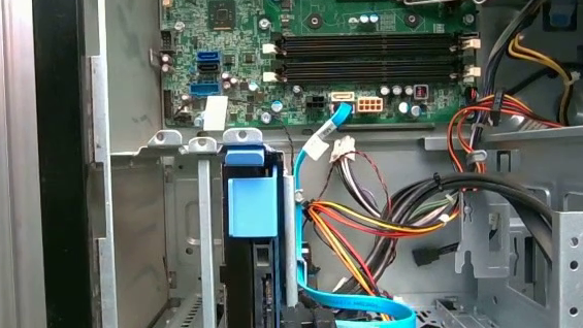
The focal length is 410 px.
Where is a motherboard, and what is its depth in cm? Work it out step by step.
Location: (290, 20)
Opposite edges: (161, 21), (475, 21)
Size in pixels = 475 - 161 = 314 px
True size ≈ 24.1 cm
Depth = focal length × true size / size in pixels = 410 × 24.1 / 314 = 31.5 cm
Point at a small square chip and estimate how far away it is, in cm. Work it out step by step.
Location: (221, 9)
Opposite edges: (222, 0), (222, 30)
Size in pixels = 30 - 0 = 30 px
True size ≈ 2.3 cm
Depth = focal length × true size / size in pixels = 410 × 2.3 / 30 = 31.4 cm
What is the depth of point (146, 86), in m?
0.286
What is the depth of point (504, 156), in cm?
30.8
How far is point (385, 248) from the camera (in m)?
0.272
